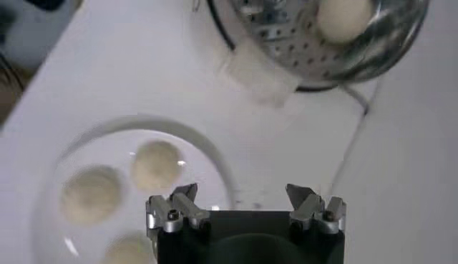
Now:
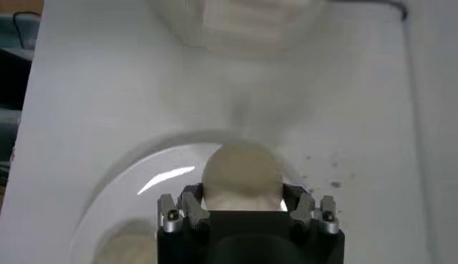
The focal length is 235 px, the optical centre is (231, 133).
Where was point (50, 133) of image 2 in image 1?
[82, 75]
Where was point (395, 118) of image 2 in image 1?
[353, 170]
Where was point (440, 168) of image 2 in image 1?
[366, 219]
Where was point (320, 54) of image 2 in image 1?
[322, 97]
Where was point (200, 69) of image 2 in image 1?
[222, 71]
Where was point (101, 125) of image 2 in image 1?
[125, 86]
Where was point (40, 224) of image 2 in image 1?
[51, 146]
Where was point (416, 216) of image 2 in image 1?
hidden
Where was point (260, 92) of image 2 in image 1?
[262, 110]
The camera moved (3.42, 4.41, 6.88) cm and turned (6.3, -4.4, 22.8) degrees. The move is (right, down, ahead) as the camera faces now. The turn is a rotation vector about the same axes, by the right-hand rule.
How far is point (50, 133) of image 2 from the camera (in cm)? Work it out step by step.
Match in image 1: (82, 75)
Lens distortion: small
Without the rotation = (82, 75) rotated by (-6.3, 4.4, -22.8) degrees = (102, 158)
Disparity in x = 102 - 50 = 52 px
Pixels from centre = 102 - 231 = -129 px
Depth = (focal length · move right - pixels from centre · move ahead) / disparity = (235 · 3.42 - (-129) · 6.88) / 52 = (803.7 - (-887.52)) / 52 = 1691.22 / 52 = 32.5 cm
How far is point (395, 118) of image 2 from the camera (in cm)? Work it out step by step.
Match in image 1: (353, 170)
Lens distortion: small
Without the rotation = (353, 170) rotated by (-6.3, 4.4, -22.8) degrees = (389, 141)
Disparity in y = 141 - 118 = 23 px
Pixels from centre = 141 - 133 = 8 px
Depth = (focal length · move down - pixels from centre · move ahead) / disparity = (235 · 4.41 - 8 · 6.88) / 23 = (1036.35 - 55.04) / 23 = 981.31 / 23 = 42.7 cm
